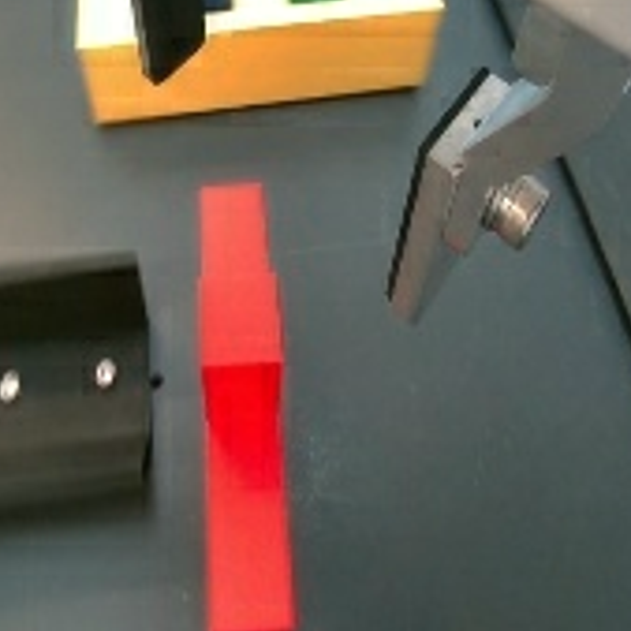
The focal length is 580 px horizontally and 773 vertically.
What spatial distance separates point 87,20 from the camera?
0.34m

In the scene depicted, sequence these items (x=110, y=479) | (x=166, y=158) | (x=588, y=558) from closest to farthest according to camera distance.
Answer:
1. (x=110, y=479)
2. (x=588, y=558)
3. (x=166, y=158)

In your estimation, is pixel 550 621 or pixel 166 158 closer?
pixel 550 621

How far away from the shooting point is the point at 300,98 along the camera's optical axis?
40.1cm

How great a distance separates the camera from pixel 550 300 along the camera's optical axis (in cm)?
36.1

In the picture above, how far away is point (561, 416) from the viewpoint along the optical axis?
33.1 cm

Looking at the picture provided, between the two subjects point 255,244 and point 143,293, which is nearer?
point 255,244

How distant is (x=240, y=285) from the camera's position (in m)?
0.23

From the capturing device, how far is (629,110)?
14.63 inches

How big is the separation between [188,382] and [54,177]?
145mm

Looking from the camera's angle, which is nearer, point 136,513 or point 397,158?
point 136,513

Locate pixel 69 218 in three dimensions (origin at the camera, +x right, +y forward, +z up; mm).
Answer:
(-154, 348, 45)

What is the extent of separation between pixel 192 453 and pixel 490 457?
6.11 inches

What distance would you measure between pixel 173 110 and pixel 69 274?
0.461 feet

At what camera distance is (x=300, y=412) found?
31.5 centimetres

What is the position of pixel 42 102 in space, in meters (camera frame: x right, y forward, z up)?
(-0.190, 0.384, 0.112)

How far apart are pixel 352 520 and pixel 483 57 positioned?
0.28 m

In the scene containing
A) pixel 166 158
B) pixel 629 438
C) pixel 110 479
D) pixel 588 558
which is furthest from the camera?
pixel 166 158

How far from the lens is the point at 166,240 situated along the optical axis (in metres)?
0.35

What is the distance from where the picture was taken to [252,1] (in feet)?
1.19

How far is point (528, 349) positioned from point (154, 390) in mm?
210

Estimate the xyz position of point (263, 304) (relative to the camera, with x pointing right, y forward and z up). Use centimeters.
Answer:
(-2.0, 22.2, 0.3)

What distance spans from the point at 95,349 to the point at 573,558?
0.839ft
